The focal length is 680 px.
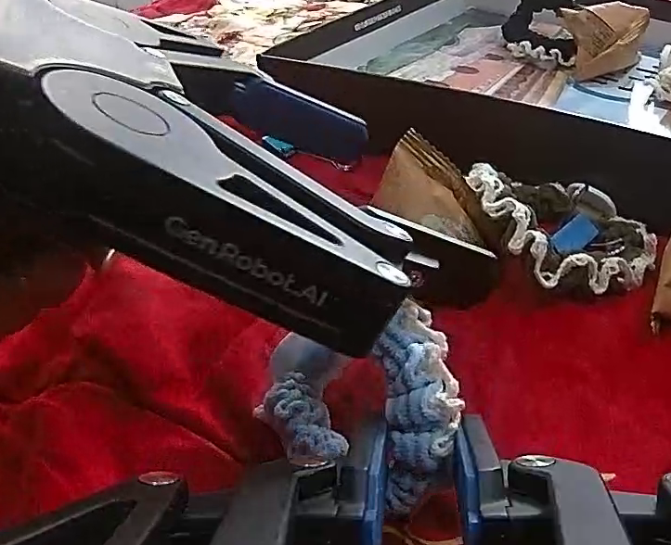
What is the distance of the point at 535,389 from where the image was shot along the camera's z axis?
0.641 ft

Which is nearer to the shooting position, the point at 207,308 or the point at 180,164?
the point at 180,164

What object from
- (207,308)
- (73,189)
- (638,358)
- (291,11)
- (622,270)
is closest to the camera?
(73,189)

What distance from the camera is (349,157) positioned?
245 mm

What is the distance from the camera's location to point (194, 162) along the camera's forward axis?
5.15 inches

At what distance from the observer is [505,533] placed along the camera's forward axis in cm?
9.0

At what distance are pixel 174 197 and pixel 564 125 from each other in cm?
18.1

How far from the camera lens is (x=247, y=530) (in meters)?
0.077

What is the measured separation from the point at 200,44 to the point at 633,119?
217 mm

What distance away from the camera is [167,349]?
220 mm

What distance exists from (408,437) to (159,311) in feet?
0.435

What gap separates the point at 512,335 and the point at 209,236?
0.123m

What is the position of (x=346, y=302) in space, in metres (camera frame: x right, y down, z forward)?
(0.002, 0.006, 0.134)

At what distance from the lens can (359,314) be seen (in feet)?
0.443

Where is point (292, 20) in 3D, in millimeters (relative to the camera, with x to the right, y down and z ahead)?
(-38, -201, 531)

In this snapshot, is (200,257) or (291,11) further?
(291,11)

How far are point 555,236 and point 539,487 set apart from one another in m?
0.161

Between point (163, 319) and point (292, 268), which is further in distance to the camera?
point (163, 319)

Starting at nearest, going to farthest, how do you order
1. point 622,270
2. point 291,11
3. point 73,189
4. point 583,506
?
point 583,506 → point 73,189 → point 622,270 → point 291,11

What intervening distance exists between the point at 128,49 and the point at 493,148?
6.51 inches

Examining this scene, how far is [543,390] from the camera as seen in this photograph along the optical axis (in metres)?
0.195

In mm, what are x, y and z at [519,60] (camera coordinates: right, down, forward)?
(109, -129, 395)

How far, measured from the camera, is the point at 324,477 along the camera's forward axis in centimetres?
9.8
